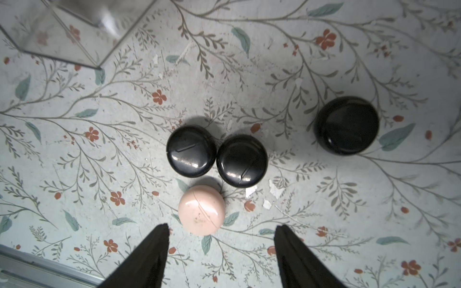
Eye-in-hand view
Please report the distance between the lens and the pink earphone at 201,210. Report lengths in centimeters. 16.0
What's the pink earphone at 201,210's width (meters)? 0.048
